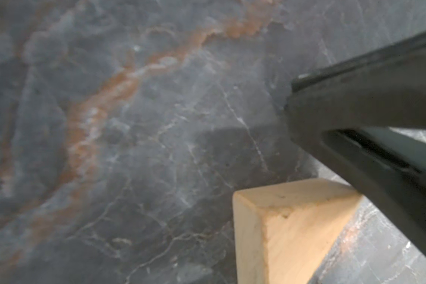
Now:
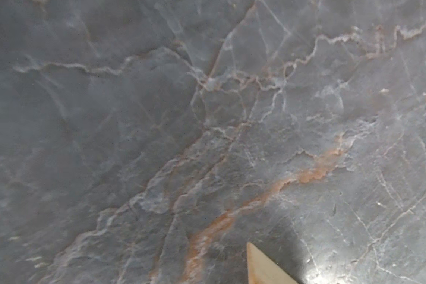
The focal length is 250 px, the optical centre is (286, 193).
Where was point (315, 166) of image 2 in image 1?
[245, 16]
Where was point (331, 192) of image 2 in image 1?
[269, 55]
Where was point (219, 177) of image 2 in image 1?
[103, 10]
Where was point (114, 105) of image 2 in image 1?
out of view
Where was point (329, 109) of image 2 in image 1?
out of view
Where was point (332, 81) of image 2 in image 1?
out of view
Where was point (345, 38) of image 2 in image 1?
out of view
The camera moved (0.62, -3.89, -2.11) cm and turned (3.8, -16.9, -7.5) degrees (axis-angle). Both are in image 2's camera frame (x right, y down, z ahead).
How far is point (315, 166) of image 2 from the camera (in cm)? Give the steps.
In image 1: (245, 16)
Lens distortion: small, but non-square pixels can throw off triangulation
Estimated depth ≈ 10.8 cm
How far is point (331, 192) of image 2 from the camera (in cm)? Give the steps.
In image 1: (269, 55)
Lens distortion: small, but non-square pixels can throw off triangulation
Estimated depth ≈ 11.2 cm
